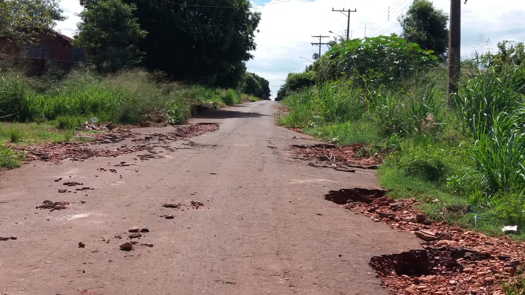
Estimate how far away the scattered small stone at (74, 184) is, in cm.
638.7
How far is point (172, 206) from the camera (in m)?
5.469
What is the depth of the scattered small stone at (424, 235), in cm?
479.3
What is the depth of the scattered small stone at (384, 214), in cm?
568.4
